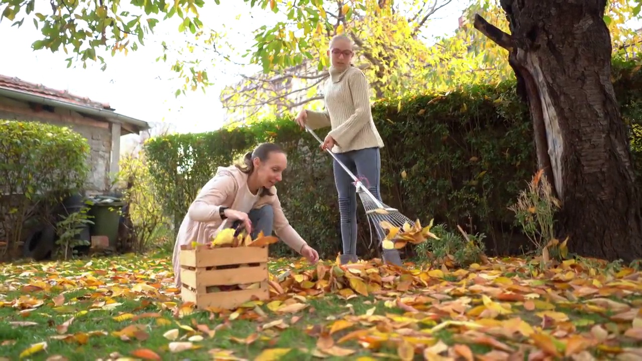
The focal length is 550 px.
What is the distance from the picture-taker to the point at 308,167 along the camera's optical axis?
241 inches

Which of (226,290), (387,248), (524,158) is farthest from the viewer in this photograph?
(524,158)

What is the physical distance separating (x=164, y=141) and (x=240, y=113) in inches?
220

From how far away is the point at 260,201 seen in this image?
3451 millimetres

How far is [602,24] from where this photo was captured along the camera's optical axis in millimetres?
3779

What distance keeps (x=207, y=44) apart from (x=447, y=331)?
10338 mm

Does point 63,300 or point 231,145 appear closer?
point 63,300

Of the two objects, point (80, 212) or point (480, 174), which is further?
point (80, 212)

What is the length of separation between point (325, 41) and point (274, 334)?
897 cm

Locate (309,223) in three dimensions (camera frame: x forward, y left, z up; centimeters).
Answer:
(607, 13, -48)

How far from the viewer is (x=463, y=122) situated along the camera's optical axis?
486cm

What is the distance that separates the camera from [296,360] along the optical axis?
5.46 ft

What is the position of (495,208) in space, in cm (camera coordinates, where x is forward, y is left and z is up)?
(482, -154, -25)

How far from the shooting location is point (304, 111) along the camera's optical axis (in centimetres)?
459

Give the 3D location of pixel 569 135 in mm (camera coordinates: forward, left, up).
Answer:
(3674, -1672, 305)

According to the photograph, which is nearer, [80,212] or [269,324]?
[269,324]

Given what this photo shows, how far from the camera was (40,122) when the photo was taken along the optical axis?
944cm

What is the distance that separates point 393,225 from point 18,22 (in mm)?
3238

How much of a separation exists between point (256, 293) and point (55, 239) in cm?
607

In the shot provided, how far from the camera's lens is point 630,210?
360cm

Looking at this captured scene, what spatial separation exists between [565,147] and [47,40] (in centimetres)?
397

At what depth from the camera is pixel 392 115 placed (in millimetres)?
5324

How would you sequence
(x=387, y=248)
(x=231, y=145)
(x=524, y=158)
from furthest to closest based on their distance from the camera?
(x=231, y=145), (x=524, y=158), (x=387, y=248)
